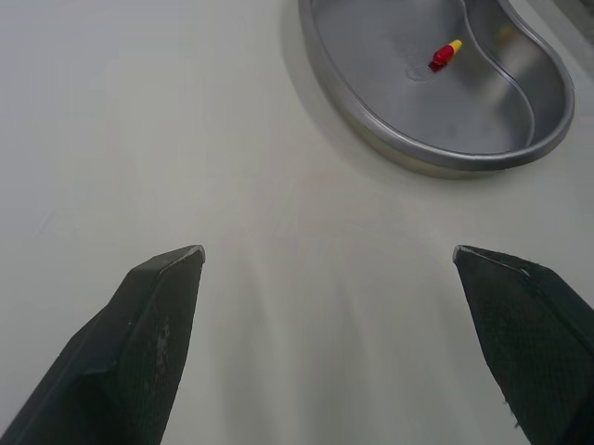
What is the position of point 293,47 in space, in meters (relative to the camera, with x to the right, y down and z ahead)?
(-0.003, -0.100, 0.206)

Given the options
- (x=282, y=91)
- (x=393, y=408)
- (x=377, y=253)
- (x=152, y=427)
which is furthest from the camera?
(x=282, y=91)

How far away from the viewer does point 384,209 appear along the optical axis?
0.170 meters

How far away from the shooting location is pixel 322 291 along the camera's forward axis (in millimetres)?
154

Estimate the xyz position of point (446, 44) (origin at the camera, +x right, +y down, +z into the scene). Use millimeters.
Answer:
(85, -103, 208)

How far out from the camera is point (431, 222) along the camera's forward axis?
0.168 meters

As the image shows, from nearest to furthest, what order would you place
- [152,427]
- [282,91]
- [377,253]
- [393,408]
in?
[152,427], [393,408], [377,253], [282,91]

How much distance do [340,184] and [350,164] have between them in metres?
0.012

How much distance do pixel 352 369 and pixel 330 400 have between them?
0.014 metres

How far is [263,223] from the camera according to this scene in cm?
16.4

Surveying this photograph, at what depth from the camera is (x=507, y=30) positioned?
0.628ft

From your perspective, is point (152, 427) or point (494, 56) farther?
point (494, 56)

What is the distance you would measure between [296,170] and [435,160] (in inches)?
2.47

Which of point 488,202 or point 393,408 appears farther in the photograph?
point 488,202

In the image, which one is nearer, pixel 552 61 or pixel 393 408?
pixel 393 408

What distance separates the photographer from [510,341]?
76mm

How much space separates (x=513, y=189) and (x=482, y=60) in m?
0.079

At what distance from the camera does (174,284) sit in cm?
7.8

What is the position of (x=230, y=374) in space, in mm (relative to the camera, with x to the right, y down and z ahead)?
(-26, 57, 140)

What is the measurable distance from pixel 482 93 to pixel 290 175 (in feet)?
0.382

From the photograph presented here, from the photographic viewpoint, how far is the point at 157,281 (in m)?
0.070

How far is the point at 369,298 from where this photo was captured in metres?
0.154

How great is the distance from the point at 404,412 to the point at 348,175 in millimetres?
103
